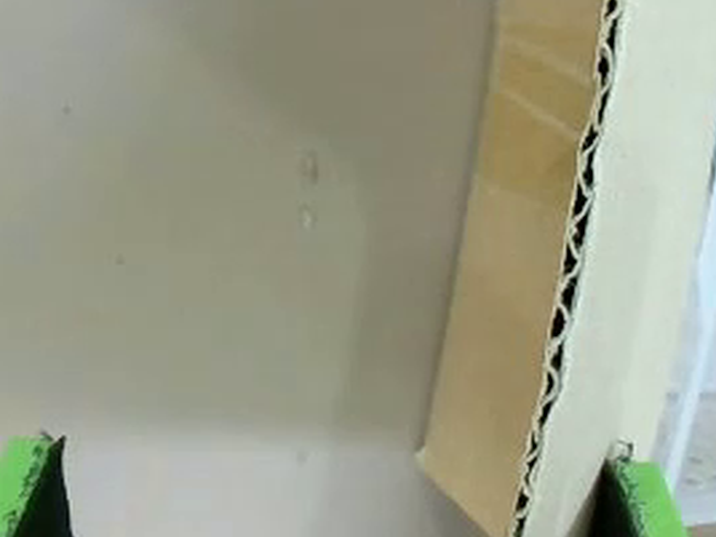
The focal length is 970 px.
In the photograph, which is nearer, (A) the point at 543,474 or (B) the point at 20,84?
(A) the point at 543,474

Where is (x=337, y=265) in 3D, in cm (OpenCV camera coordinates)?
(-0.6, -0.1, 29.2)

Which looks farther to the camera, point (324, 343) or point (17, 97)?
point (324, 343)

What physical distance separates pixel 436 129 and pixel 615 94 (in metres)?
0.159

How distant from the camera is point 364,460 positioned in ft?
1.023

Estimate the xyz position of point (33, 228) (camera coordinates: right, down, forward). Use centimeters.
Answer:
(-8.9, -1.1, 25.7)

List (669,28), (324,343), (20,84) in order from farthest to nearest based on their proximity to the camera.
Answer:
(324,343)
(20,84)
(669,28)

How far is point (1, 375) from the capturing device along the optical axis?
0.861 feet

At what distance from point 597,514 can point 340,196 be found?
0.509 feet

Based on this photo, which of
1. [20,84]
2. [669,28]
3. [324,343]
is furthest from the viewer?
[324,343]

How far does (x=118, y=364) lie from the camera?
0.275 meters

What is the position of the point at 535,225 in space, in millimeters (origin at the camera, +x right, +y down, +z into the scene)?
(51, -12, 275)

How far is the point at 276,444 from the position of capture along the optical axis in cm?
29.9

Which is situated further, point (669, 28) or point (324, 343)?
point (324, 343)

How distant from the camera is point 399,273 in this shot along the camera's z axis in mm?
300

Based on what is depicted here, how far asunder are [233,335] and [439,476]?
8.4 centimetres

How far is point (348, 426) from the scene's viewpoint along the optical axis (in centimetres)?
30.6

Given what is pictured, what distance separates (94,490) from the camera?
0.281 meters

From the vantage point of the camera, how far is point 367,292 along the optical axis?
0.298 m

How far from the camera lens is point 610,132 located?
5.41 inches

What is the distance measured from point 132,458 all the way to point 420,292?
10.3 centimetres

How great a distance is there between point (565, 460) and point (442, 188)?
0.535 feet
